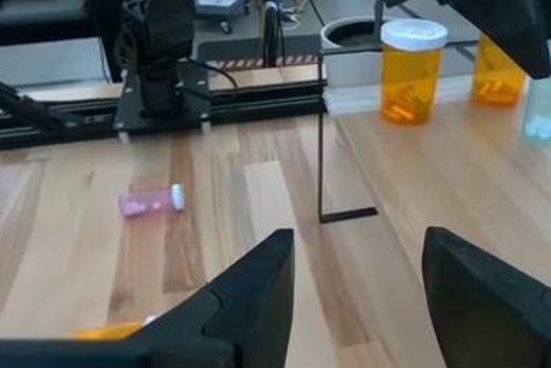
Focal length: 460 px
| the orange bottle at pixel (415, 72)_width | 40 mm |
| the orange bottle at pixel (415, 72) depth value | 318 mm |
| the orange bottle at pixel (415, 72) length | 74 mm |
